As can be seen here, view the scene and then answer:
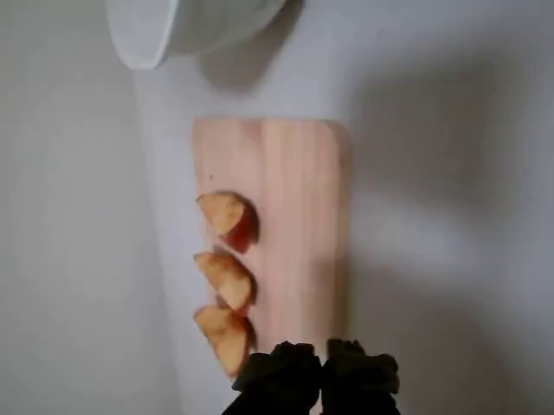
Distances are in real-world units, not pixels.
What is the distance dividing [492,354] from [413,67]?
6.2cm

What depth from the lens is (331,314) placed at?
90mm

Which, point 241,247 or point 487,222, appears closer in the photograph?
point 487,222

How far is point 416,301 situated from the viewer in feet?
0.242

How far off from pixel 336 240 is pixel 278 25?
6.3 centimetres

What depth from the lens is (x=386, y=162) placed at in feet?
0.233

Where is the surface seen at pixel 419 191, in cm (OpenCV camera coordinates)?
(3.7, -0.8, 6.7)

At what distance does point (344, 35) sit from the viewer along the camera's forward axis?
71mm

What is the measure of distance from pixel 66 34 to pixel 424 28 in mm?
181

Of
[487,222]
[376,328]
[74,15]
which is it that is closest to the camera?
[487,222]

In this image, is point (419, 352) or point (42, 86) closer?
point (419, 352)

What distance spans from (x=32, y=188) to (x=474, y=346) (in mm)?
208

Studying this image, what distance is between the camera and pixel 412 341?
0.254 ft

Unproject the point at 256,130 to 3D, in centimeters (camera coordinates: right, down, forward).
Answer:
(0.1, -3.1, 9.5)

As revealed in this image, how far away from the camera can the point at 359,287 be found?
0.086m

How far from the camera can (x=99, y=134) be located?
0.597 feet

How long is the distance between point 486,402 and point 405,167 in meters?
0.056

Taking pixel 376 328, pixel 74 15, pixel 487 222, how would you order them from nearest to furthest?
pixel 487 222 → pixel 376 328 → pixel 74 15

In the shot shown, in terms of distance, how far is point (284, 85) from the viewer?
8.9cm

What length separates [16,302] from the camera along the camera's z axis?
0.180m

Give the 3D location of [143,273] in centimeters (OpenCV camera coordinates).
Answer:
(-8.1, 3.5, 22.3)

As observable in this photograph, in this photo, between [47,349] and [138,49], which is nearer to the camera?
[138,49]

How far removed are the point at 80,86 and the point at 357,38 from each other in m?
0.164
